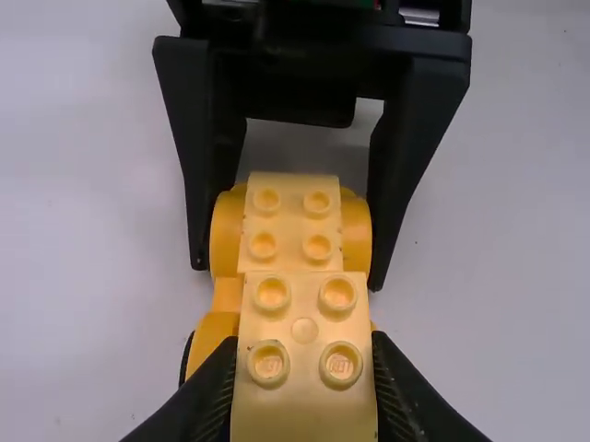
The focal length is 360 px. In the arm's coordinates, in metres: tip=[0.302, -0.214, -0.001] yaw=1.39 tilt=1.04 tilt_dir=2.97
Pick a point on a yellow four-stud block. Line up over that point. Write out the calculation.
Yellow four-stud block: at (303, 322)
Spot straight below the gripper: (304, 354)
Offset right in the image: about -0.001 m
Offset up in the image: about 0.005 m
Image right, in the arm's axes = (cos(yaw), sin(yaw)) = (cos(1.39), sin(1.39)) = (0.180, 0.984)
Image up, in the arm's axes = (-sin(yaw), cos(yaw)) = (-0.984, 0.180)
Move = offset right * image right + offset up * image up = -0.001 * (0.180, 0.984) + 0.005 * (-0.984, 0.180) = (-0.005, 0.000) m
Target = tip + move = (0.302, -0.214) + (-0.005, 0.000) = (0.297, -0.214) m
Distance to move = sqrt((-0.005)^2 + 0.000^2) = 0.005 m
Lined up before the move (within 0.02 m)? 0.005 < 0.02, so yes
